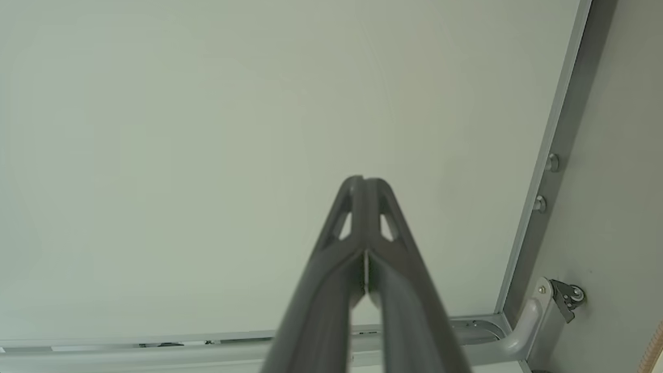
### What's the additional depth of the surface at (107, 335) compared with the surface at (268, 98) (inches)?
Approximately 10.9 in

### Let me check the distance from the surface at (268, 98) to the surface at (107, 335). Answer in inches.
Approximately 26.9 in

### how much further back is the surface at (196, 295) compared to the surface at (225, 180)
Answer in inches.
Approximately 5.9 in

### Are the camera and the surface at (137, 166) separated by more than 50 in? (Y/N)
N

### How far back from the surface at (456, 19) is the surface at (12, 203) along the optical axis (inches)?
Approximately 5.4 in

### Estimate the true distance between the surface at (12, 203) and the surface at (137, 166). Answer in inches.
Approximately 9.7 in

